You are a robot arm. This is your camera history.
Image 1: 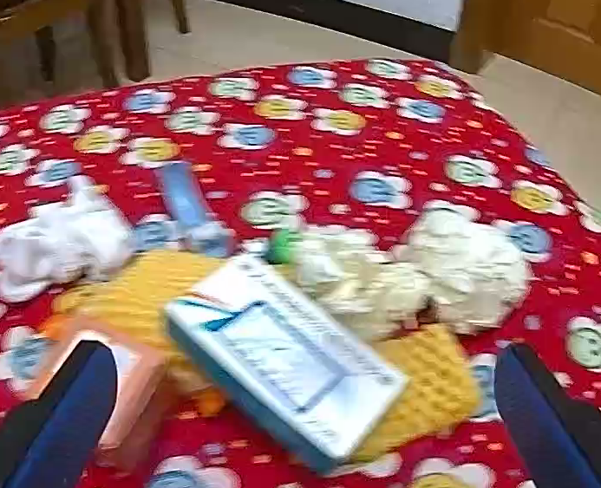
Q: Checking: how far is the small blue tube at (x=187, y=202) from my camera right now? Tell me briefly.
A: About 31.6 cm.
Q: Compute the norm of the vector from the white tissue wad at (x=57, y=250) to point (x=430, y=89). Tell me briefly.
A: Looks like 33.8 cm.
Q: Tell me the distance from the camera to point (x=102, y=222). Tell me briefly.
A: 27.6 cm from the camera.
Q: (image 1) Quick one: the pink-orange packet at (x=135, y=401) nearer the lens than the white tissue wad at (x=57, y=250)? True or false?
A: True.
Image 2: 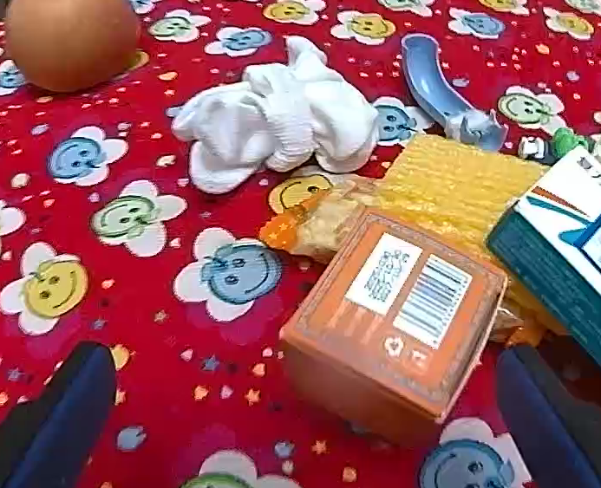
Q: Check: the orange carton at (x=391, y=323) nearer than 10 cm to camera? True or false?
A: False.
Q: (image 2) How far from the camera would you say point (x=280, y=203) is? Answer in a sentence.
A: The depth is 21.1 cm.
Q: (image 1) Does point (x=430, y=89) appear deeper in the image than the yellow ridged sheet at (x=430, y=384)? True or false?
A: True.
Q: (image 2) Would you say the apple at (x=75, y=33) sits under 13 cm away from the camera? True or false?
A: False.
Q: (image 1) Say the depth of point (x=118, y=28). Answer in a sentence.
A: I'd estimate 157.9 cm.
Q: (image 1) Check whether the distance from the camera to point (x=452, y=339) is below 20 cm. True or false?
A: False.
